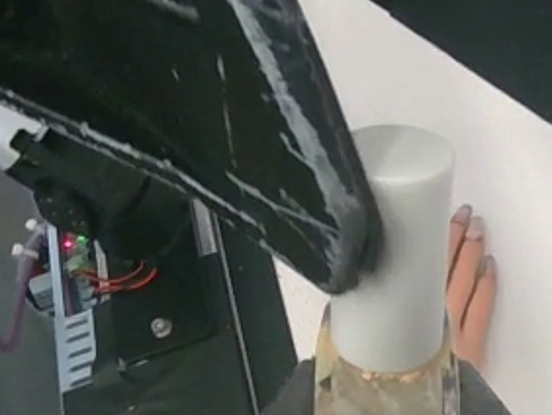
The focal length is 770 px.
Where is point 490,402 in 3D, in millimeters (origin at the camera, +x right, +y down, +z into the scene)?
(33, 30, 113)

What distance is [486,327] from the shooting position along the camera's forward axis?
466 millimetres

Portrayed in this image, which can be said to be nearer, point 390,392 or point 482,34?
point 390,392

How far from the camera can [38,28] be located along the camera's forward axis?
12.6 centimetres

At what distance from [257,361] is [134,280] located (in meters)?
0.112

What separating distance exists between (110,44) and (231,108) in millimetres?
27

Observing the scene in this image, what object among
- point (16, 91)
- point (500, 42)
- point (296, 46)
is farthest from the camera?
point (500, 42)

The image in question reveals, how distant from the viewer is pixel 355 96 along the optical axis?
60.8 centimetres

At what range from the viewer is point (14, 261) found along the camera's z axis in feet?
2.029

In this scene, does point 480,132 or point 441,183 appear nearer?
point 441,183

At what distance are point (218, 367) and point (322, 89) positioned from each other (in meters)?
0.444

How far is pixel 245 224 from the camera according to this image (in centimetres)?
10.7

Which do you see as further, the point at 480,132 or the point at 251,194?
the point at 480,132

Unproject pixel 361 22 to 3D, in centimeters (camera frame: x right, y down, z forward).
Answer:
(7.2, -15.3, 64.9)

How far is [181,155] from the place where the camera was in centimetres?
11.2

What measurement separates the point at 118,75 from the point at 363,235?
4.7 cm

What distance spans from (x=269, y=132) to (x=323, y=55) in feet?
1.826

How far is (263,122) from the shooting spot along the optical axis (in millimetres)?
98

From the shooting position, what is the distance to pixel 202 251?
565 millimetres

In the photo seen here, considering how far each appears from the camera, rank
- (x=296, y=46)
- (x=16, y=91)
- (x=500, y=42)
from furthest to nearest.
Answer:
(x=500, y=42) → (x=16, y=91) → (x=296, y=46)

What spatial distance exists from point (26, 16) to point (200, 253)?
442 mm

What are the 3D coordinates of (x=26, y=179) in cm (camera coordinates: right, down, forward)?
(-14.5, -1.5, 48.0)

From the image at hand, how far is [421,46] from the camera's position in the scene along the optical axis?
0.615 meters
